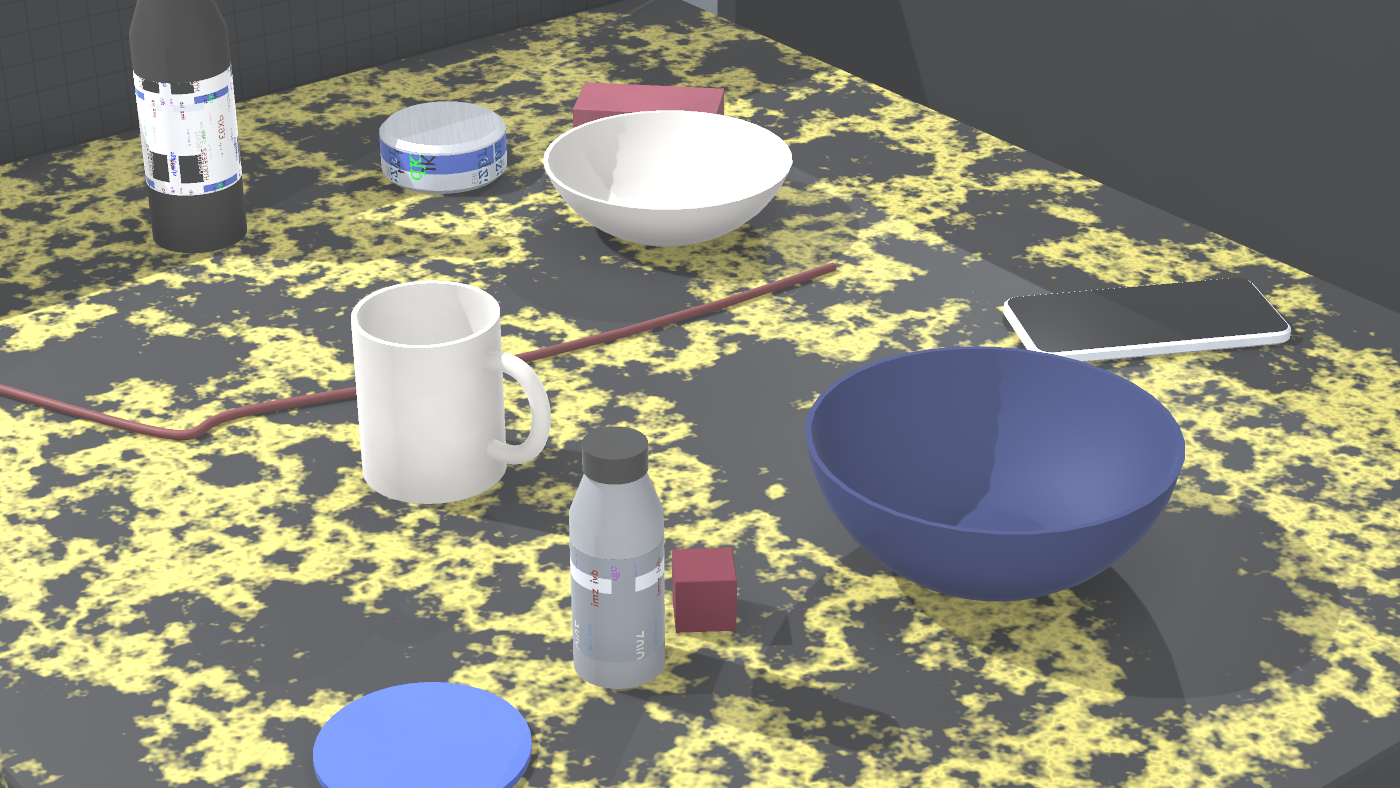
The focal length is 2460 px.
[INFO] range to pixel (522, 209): 162 centimetres
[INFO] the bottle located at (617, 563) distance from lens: 111 centimetres
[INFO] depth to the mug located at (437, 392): 126 centimetres
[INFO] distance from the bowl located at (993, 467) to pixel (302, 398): 39 centimetres
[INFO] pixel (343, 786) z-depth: 108 centimetres
